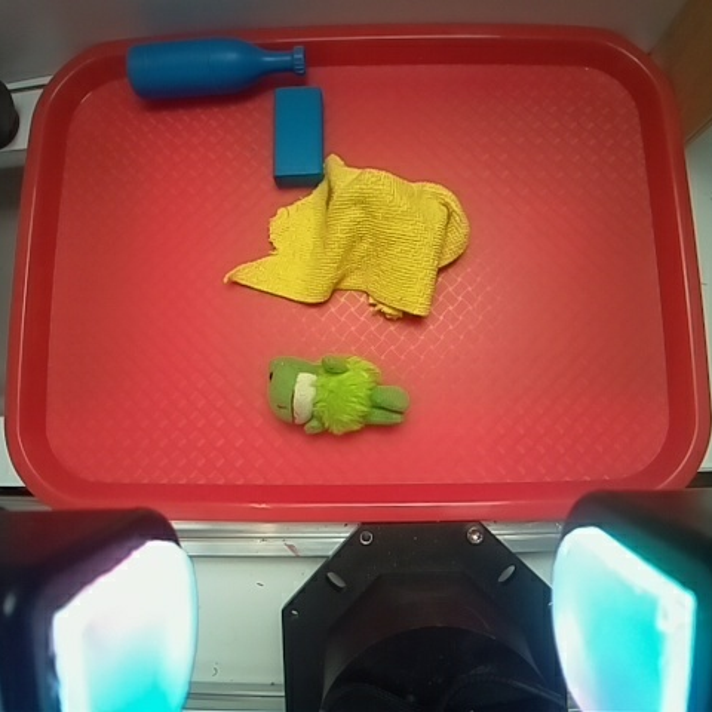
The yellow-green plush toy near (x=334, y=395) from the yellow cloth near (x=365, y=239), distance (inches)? Around 3.7 inches, point to point.
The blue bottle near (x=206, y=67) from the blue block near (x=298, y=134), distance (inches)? Around 2.9 inches, point to point.
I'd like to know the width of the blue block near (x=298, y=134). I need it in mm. The blue block near (x=298, y=134): about 31 millimetres.
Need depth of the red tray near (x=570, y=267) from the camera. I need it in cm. I'd say 30.3 centimetres.
